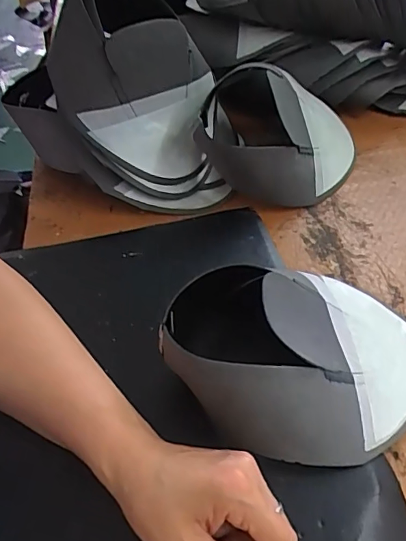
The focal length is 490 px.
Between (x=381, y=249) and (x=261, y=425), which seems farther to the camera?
(x=381, y=249)

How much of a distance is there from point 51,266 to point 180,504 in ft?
0.963

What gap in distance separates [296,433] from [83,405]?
151 mm

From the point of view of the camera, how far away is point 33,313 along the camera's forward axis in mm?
402

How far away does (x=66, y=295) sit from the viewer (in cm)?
48.9

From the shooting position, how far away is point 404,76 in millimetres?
701

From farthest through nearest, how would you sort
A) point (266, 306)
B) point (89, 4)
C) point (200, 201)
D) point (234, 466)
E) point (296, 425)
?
point (200, 201), point (89, 4), point (266, 306), point (296, 425), point (234, 466)

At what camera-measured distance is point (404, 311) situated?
1.596ft

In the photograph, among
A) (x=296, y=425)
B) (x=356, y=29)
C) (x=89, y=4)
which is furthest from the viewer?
(x=356, y=29)

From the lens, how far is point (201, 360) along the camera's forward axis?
0.350 m

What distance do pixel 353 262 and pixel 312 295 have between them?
0.367ft

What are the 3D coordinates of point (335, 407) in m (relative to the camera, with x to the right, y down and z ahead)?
(0.100, 0.102, 0.371)

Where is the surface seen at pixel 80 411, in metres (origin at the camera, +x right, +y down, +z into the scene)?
(-0.084, 0.097, 0.347)

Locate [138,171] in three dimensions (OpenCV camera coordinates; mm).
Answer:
(-74, -114, 567)

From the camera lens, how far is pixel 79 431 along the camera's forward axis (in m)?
0.346

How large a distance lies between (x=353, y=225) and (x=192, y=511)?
37.8cm

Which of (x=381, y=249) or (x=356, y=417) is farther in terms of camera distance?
(x=381, y=249)

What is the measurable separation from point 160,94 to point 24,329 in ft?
1.015

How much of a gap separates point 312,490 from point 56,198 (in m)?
0.444

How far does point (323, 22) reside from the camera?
0.663 meters

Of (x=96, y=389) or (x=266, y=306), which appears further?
(x=266, y=306)

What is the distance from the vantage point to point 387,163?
641 mm

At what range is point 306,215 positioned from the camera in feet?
1.906
